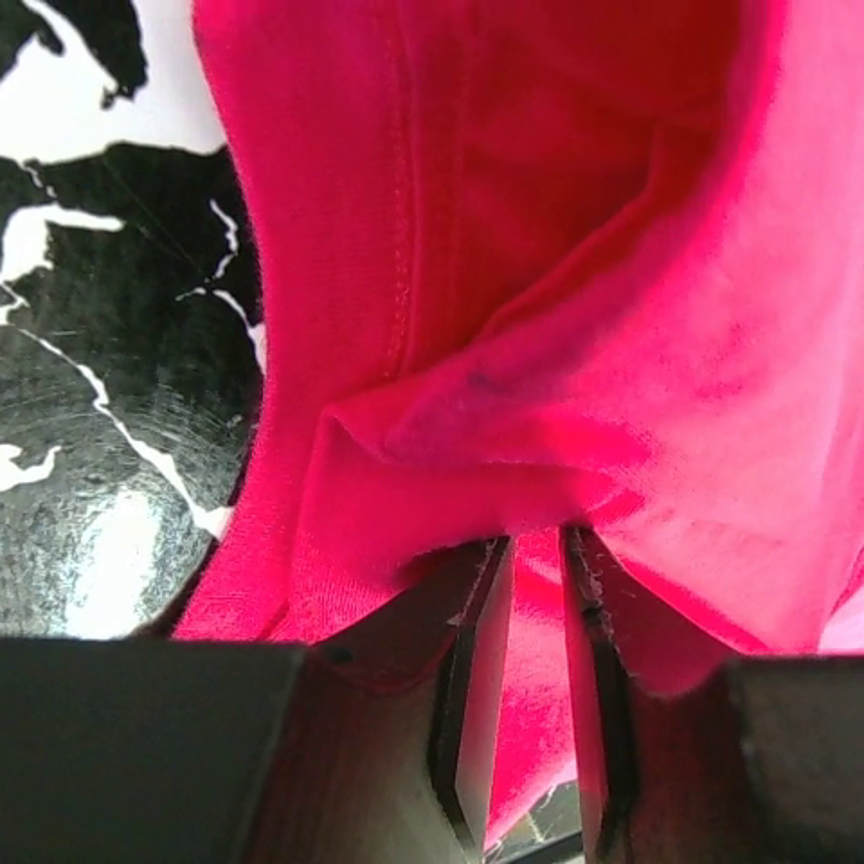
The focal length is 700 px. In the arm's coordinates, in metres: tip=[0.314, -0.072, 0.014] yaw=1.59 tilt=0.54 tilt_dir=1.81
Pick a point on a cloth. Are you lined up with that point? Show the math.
Cloth: at (627, 269)
Spot straight below the gripper: (530, 529)
Error right in the picture ≈ 0.014 m
Error up in the picture ≈ 0.061 m
Picture right, in the arm's axes = (cos(yaw), sin(yaw)) = (cos(1.59), sin(1.59)) = (-0.019, 1.000)
Picture up, in the arm's axes = (-sin(yaw), cos(yaw)) = (-1.000, -0.019)
Move = error right × picture right + error up × picture up = 0.014 × (-0.019, 1.000) + 0.061 × (-1.000, -0.019) = (-0.061, 0.013) m
Goal = tip + move = (0.314, -0.072) + (-0.061, 0.013) = (0.253, -0.059) m
Length of the move = √((-0.061)² + 0.013²) = 0.062 m
Lined up (within 0.02 m)? 0.062 ≥ 0.02, so no
